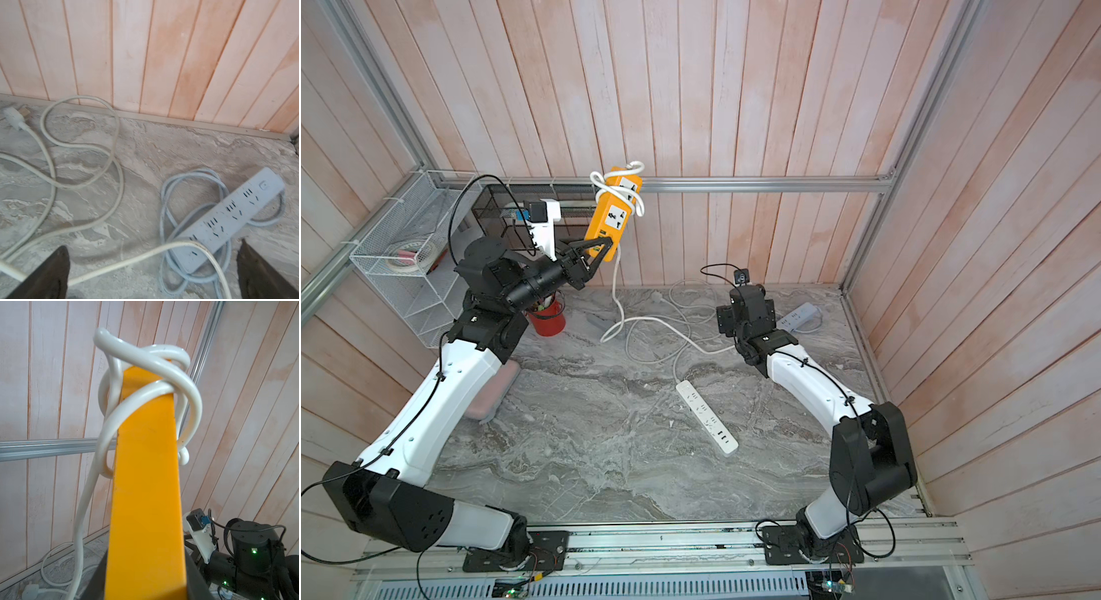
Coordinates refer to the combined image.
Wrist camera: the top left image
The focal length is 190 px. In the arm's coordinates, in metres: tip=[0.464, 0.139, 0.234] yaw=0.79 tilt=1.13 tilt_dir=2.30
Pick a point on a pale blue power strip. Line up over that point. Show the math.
Pale blue power strip: at (228, 218)
Spot straight below the gripper: (134, 289)
Error right in the image ≈ 0.138 m
Error up in the image ≈ 0.085 m
Image right, in the arm's axes = (cos(yaw), sin(yaw)) = (cos(0.79), sin(0.79)) = (0.704, 0.710)
Image up, in the arm's axes = (-sin(yaw), cos(yaw)) = (-0.710, 0.704)
Move = error right · image right + error up · image up = 0.138 · (0.704, 0.710) + 0.085 · (-0.710, 0.704) = (0.037, 0.158) m
New position = tip + move = (0.464, 0.139) + (0.037, 0.158) = (0.501, 0.297) m
Length of the move = √(0.037² + 0.158²) = 0.162 m
Lined up before moving (within 0.02 m)? 0.162 ≥ 0.02, so no
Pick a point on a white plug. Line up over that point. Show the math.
White plug: at (15, 118)
Spot straight below the gripper: (134, 289)
Error right in the image ≈ -0.236 m
Error up in the image ≈ 0.237 m
Image right, in the arm's axes = (cos(yaw), sin(yaw)) = (cos(0.79), sin(0.79)) = (0.704, 0.710)
Image up, in the arm's axes = (-sin(yaw), cos(yaw)) = (-0.710, 0.704)
Move = error right · image right + error up · image up = -0.236 · (0.704, 0.710) + 0.237 · (-0.710, 0.704) = (-0.334, -0.001) m
New position = tip + move = (0.464, 0.139) + (-0.334, -0.001) = (0.130, 0.138) m
Length of the move = √((-0.334)² + (-0.001)²) = 0.334 m
Lined up before moving (within 0.02 m)? 0.334 ≥ 0.02, so no
